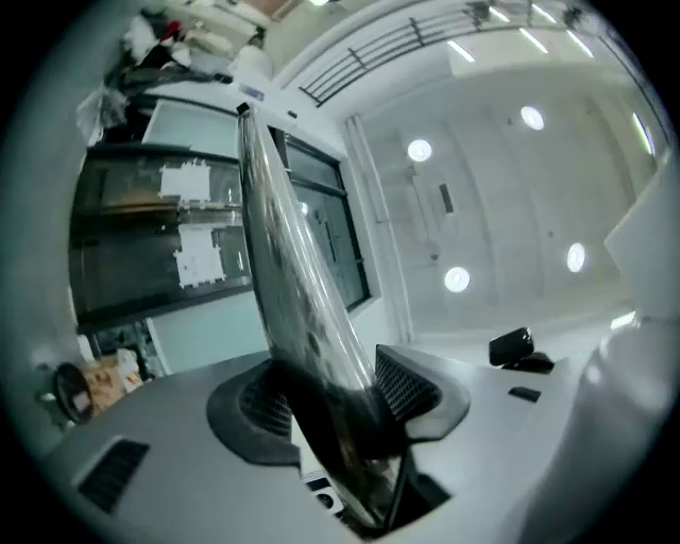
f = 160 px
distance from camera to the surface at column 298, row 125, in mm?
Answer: 2323 mm
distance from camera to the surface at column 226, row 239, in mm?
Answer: 1629 mm
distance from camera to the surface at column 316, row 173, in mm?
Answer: 3248 mm
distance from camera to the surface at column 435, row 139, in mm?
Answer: 3009 mm
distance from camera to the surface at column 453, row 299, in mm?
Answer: 3392 mm
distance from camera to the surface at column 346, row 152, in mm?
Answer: 3632 mm
